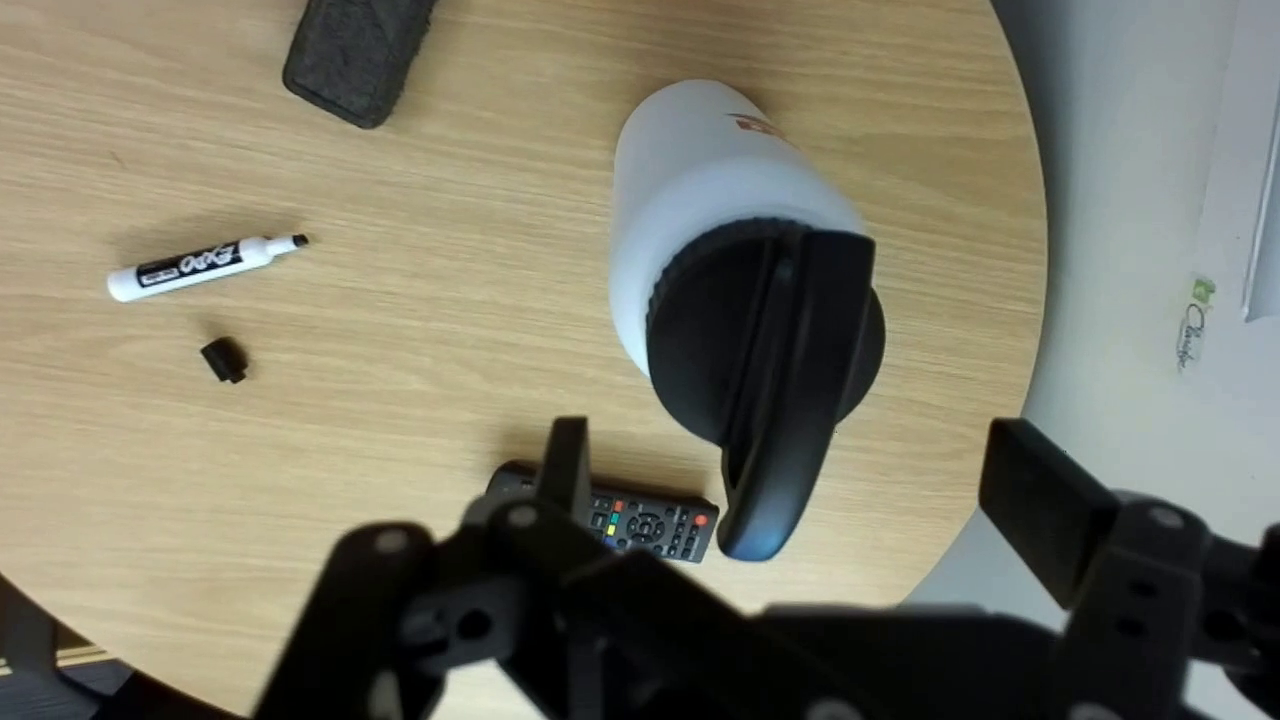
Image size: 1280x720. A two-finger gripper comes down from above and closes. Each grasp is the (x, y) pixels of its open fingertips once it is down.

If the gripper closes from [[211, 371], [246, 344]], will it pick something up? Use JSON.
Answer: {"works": true}

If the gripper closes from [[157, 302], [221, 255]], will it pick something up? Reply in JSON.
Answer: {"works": false, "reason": "misses"}

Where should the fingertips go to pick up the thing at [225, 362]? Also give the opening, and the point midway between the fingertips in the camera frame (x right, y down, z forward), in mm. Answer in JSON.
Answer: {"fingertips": [[201, 380], [257, 335]], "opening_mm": 54, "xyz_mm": [-266, -2, 469]}

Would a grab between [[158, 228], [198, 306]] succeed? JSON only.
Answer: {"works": true}

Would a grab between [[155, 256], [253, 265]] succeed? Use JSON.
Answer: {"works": false, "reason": "too_narrow"}

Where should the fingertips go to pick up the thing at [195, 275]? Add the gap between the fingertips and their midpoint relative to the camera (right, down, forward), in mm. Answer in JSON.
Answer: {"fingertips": [[198, 228], [231, 288]], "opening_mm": 39, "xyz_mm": [-256, -62, 438]}

